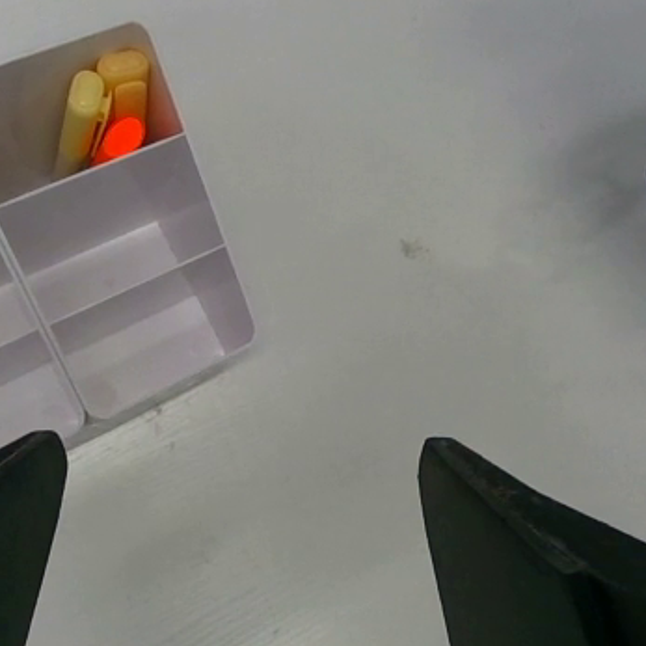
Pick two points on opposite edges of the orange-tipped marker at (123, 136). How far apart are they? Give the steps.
Actual size ≈ 2.4 cm
Opposite edges: (99, 149), (144, 127)
Size in pixels = √((144 - 99)² + (149 - 127)²) = 50 px
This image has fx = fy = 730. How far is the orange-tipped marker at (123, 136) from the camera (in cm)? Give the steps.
Depth = focal length × actual size / size in pixels = 730 × 2.4 / 50 = 35.0 cm
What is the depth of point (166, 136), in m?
0.35
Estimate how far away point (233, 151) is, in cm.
45.7
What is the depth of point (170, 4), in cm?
46.3
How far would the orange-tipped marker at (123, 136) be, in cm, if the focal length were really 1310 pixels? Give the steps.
Depth = focal length × actual size / size in pixels = 1310 × 2.4 / 50 = 62.9 cm
